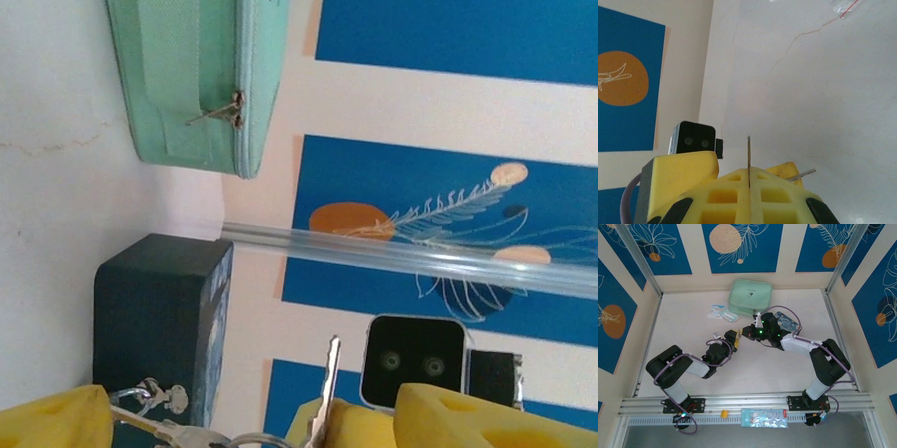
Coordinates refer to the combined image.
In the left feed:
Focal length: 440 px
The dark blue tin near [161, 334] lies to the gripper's left.
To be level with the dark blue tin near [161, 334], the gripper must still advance 0.165 m.
